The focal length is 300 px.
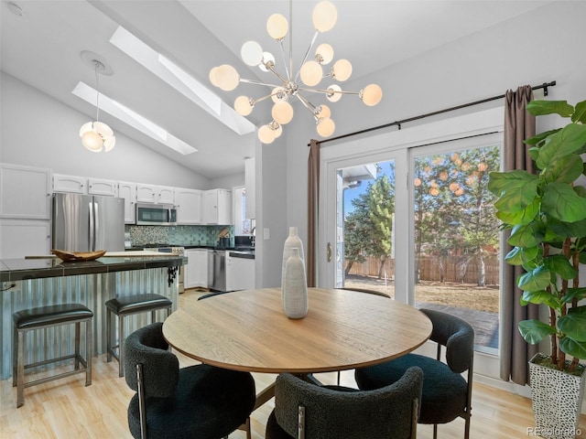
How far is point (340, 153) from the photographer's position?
3.39 metres

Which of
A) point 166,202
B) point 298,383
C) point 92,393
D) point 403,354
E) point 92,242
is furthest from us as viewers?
point 166,202

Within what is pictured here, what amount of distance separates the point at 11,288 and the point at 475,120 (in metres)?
3.89

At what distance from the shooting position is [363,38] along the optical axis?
2725 millimetres

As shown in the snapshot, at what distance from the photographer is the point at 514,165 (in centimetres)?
221

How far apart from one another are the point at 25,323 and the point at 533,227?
3.37 metres

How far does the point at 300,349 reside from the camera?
110 cm

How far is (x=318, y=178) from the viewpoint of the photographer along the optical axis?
11.7 ft

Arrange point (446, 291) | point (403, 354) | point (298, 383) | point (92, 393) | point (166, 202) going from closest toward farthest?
point (298, 383)
point (403, 354)
point (92, 393)
point (446, 291)
point (166, 202)

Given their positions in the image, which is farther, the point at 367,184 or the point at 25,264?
the point at 367,184

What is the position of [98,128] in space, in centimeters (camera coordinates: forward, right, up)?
(326, -213, 100)

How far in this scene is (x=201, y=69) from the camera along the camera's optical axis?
10.1ft

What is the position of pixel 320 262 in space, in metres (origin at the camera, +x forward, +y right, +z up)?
(3.57, 0.34, -0.52)

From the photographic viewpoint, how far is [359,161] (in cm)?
329

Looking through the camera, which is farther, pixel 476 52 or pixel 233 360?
pixel 476 52

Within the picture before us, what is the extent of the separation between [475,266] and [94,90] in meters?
5.82

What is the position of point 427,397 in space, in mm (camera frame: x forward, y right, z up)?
(1299, 587, -779)

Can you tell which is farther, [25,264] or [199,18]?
[199,18]

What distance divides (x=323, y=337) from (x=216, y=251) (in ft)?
15.6

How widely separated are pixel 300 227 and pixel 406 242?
53.1 inches

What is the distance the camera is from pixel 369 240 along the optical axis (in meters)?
3.24

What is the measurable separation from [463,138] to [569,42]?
868mm

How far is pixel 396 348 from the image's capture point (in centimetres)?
111
